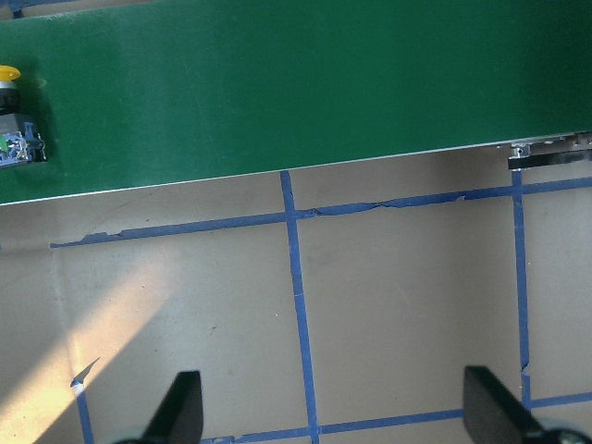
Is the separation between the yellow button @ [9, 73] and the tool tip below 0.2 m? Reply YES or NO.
NO
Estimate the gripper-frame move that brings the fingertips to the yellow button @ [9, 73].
left: 0.248 m; up: 0.157 m; forward: 0.207 m
